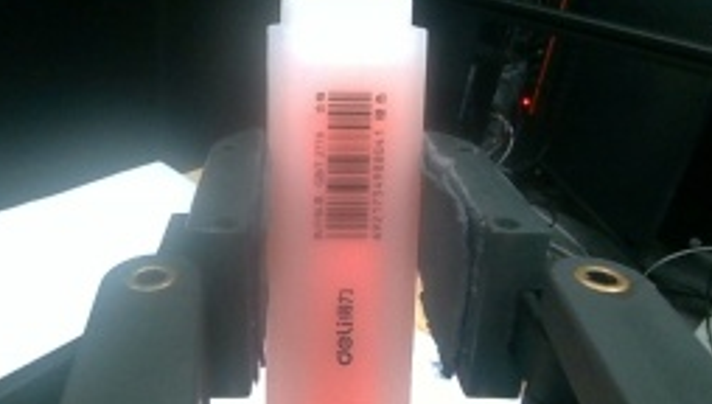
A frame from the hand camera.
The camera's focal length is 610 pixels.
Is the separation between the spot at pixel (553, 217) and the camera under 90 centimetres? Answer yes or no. No.
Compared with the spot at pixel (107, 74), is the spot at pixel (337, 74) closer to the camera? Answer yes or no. Yes.
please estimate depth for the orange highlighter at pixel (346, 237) 9.6 centimetres.
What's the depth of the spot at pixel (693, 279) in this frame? 158.9 centimetres.
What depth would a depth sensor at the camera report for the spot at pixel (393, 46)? 9.3 centimetres.
